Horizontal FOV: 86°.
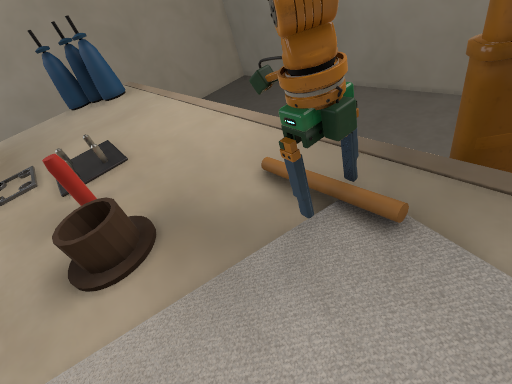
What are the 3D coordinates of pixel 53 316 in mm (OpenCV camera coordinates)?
(-292, 179, 392)

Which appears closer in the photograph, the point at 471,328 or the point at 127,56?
the point at 471,328

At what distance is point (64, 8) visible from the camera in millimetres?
2392

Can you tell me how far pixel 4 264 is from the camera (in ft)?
1.721

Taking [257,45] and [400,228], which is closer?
[400,228]

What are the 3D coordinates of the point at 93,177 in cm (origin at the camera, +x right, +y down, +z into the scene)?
(-41.6, -3.7, 69.8)

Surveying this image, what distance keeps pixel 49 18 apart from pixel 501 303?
10.906 ft

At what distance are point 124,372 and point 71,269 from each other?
0.234 m

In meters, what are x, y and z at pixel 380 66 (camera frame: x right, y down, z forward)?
(1.022, -1.030, 2.235)

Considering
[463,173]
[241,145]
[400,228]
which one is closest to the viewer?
[400,228]

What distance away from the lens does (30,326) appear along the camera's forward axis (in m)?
0.390

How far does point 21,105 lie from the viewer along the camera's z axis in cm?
244.3

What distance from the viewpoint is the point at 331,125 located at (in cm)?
28.0

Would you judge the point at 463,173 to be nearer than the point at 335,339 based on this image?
No

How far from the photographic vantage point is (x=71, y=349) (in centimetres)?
34.3

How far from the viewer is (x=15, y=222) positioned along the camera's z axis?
0.643 meters

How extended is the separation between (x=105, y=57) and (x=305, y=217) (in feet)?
10.168

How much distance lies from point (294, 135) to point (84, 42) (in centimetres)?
136.8

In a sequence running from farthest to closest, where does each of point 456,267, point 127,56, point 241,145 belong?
point 127,56, point 241,145, point 456,267

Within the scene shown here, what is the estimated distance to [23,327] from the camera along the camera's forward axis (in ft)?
1.285

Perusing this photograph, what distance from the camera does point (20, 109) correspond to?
2.448 m

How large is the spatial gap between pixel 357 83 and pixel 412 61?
0.516 metres

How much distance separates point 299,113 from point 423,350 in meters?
0.241
